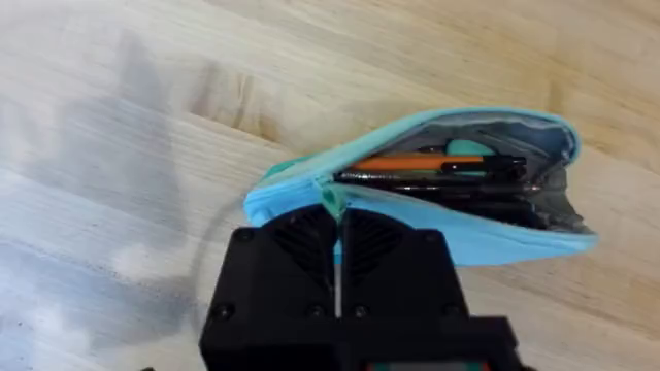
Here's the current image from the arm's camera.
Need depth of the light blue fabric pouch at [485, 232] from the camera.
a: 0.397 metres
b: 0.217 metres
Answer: b
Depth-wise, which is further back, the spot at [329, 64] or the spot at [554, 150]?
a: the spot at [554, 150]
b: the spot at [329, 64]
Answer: b
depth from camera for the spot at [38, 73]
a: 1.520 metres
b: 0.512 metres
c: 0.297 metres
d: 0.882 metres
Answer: c
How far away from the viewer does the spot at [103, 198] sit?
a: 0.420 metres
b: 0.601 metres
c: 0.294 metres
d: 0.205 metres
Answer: c
